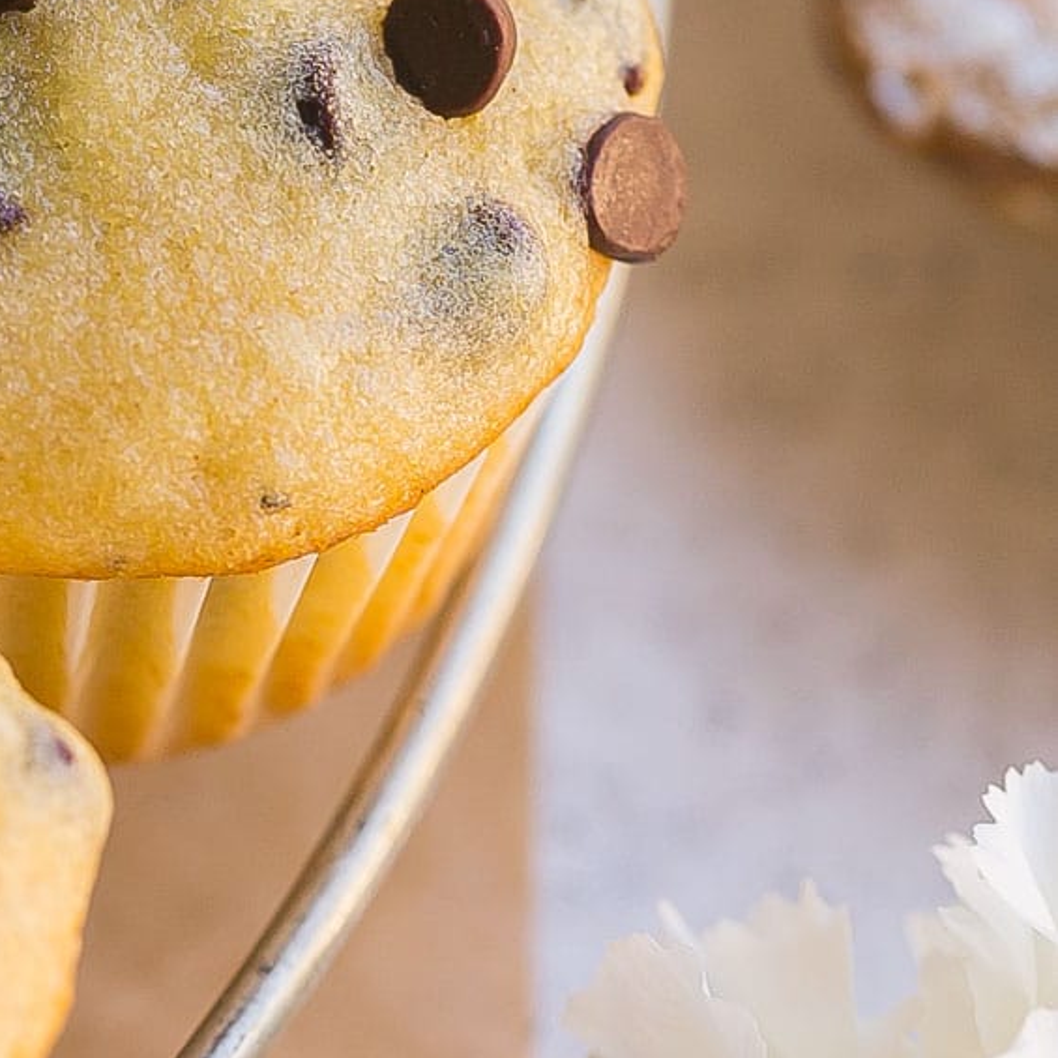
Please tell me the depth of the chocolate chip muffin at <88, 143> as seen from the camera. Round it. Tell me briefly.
Depth: 26 cm.
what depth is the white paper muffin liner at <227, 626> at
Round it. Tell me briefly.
28 cm.
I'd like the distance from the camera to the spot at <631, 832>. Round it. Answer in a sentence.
The spot at <631, 832> sits about 32 cm away.
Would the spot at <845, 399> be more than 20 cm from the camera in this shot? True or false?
True.
